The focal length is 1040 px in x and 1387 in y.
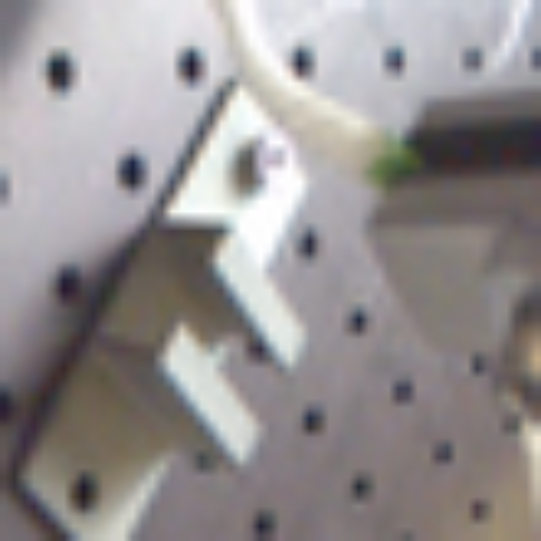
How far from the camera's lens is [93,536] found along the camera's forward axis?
0.219 metres

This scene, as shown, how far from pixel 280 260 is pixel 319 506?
51 mm

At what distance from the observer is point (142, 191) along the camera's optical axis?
0.750ft

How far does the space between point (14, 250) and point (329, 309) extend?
9.0 cm

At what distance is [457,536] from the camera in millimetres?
307

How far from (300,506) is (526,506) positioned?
0.335 feet

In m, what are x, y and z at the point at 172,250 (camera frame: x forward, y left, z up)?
(0.220, 0.021, 0.003)

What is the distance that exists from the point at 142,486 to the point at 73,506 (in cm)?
1.7

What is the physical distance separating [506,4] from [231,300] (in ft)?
0.473

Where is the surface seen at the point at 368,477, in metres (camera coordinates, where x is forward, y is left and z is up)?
(0.280, -0.027, -0.042)

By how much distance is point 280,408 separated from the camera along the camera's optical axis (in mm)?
258

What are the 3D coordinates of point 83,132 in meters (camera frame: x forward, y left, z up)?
(0.217, 0.040, 0.022)

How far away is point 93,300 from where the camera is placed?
222mm

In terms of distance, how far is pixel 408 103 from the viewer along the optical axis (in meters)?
0.283

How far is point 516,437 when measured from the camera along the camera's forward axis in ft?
1.065

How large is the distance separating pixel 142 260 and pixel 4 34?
48mm

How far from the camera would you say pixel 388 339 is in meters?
0.282

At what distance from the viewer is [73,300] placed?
0.221m
